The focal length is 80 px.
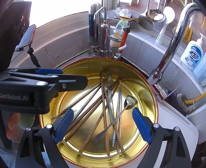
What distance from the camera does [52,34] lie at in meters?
0.295

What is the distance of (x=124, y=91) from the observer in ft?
0.863

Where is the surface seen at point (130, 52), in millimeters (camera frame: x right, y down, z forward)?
(145, -166, 401)

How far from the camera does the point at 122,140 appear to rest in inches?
6.84

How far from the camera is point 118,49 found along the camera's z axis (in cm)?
21.6

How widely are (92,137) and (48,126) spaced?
0.149m

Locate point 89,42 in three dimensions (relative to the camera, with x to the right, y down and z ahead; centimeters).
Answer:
(-7.3, -22.8, 40.6)

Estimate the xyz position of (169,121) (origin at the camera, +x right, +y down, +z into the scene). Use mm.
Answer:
(236, 130, 197)

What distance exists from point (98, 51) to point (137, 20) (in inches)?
11.60

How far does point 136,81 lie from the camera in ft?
0.762

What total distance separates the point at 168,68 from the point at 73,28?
0.504m

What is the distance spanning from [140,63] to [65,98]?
0.377 meters

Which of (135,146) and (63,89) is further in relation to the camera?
(135,146)

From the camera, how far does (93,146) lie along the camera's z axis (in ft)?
0.535

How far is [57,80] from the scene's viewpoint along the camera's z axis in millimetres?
62

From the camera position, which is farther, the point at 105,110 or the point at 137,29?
the point at 137,29

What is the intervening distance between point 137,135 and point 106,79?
8.13 inches

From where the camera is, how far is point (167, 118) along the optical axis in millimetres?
205

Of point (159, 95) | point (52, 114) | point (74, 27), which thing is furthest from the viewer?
point (74, 27)

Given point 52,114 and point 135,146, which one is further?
point 52,114

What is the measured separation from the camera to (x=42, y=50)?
0.955 ft

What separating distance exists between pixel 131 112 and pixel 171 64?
0.265 meters

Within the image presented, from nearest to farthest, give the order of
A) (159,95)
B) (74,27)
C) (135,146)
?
(135,146) < (159,95) < (74,27)
